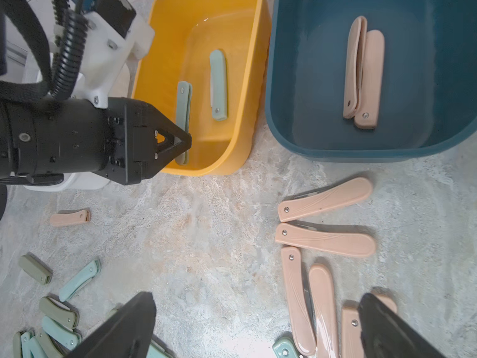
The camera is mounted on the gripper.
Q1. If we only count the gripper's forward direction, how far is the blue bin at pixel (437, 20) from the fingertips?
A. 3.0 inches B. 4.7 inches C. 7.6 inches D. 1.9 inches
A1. C

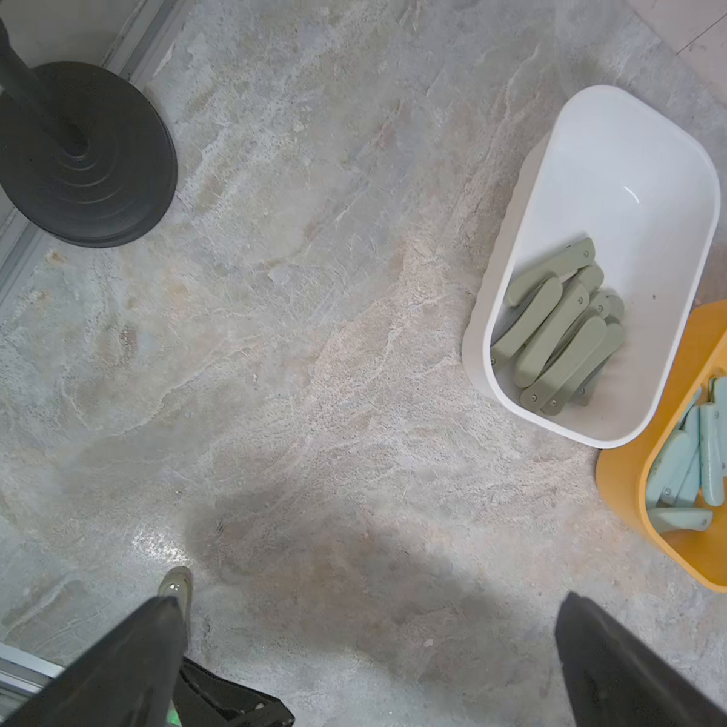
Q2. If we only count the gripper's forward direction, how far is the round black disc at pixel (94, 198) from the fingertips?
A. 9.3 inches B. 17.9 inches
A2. A

